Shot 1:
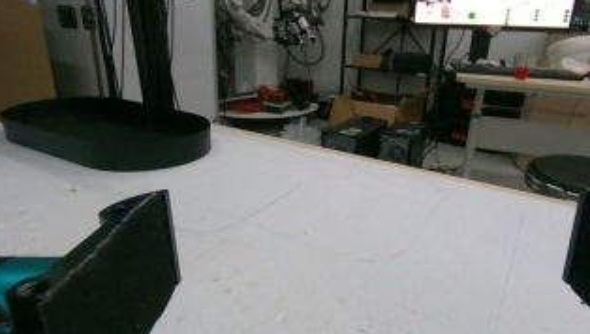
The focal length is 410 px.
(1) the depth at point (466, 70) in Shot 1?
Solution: 1.42m
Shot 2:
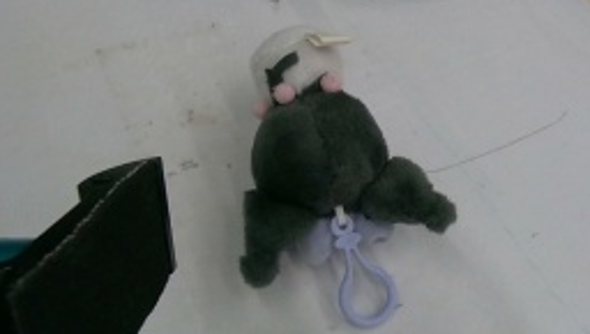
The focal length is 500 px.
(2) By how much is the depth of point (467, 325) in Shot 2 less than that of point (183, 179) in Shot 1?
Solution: 0.19m
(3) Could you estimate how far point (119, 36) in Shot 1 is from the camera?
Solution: 1.76m
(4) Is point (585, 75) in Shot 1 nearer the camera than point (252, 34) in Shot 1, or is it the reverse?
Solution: point (585, 75) in Shot 1
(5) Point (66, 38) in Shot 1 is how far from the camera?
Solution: 2.20m
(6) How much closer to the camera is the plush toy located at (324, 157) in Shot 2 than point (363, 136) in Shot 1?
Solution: 1.49m
